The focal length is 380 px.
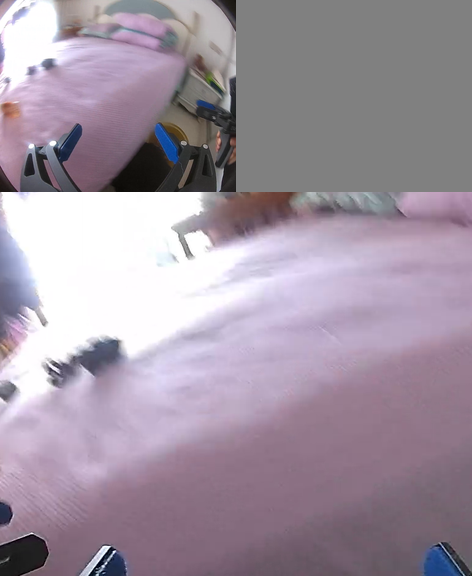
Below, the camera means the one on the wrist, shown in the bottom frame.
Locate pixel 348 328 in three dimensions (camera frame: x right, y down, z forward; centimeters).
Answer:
(10.9, -5.7, 35.8)

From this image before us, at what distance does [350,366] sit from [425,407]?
0.251ft

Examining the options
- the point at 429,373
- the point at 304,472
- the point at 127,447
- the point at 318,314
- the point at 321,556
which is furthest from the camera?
the point at 318,314

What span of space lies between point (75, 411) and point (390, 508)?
1.213 ft

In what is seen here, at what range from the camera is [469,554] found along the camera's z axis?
21.8cm

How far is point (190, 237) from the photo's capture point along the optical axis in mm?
2284

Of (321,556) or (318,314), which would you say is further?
(318,314)

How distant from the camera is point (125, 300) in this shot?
1.165 m

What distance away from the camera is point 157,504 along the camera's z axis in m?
0.244

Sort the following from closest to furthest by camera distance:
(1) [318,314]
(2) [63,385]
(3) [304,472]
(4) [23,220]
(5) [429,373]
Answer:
(3) [304,472]
(5) [429,373]
(1) [318,314]
(2) [63,385]
(4) [23,220]

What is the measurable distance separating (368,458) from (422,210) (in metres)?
0.859

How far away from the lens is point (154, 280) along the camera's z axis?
137.0cm

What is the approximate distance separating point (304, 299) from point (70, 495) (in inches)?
14.47

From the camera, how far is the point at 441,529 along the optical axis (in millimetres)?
207

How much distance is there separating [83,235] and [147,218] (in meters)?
0.523

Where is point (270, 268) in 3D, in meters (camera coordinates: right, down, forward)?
(0.070, -0.250, 0.784)

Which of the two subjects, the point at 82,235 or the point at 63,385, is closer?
the point at 63,385

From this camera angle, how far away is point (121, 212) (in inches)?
101.71

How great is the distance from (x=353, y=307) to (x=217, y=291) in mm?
397

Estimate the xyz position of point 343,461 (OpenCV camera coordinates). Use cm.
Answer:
(6.7, 4.8, 22.7)

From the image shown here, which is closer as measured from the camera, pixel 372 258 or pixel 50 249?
pixel 372 258

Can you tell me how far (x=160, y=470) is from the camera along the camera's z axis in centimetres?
26.7

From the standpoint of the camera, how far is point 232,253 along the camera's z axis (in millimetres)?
1215
